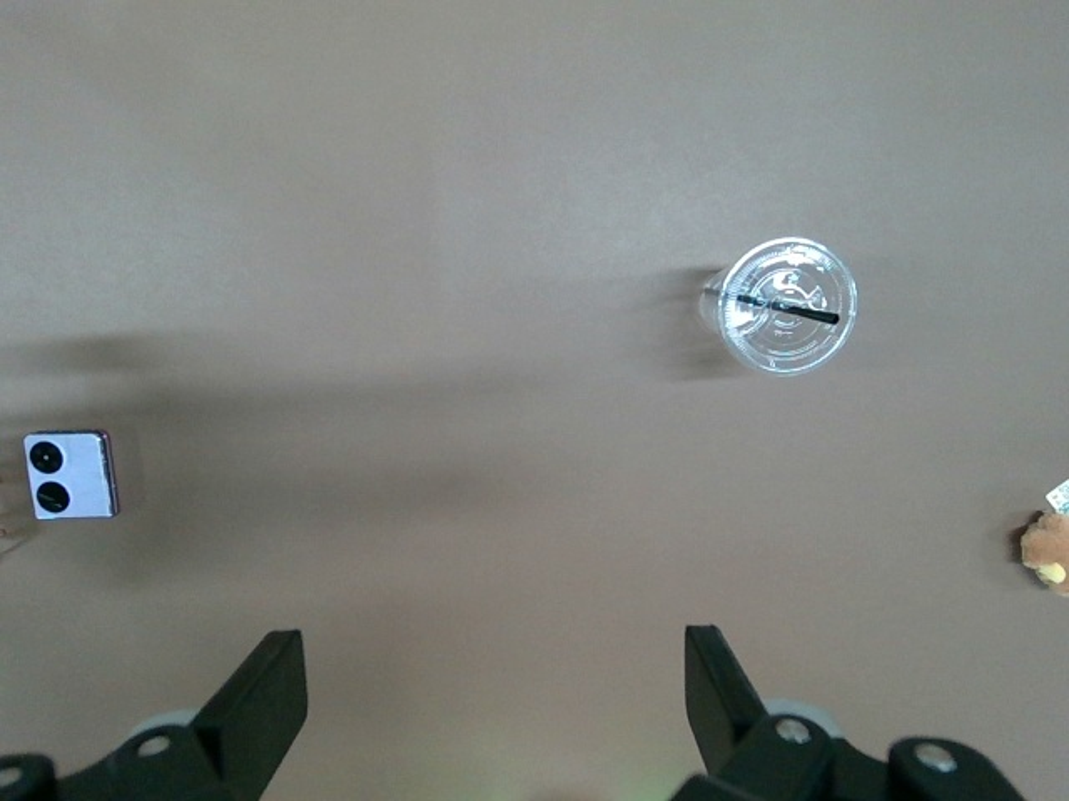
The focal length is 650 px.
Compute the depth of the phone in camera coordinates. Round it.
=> Approximately 62 cm.
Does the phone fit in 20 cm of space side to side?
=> yes
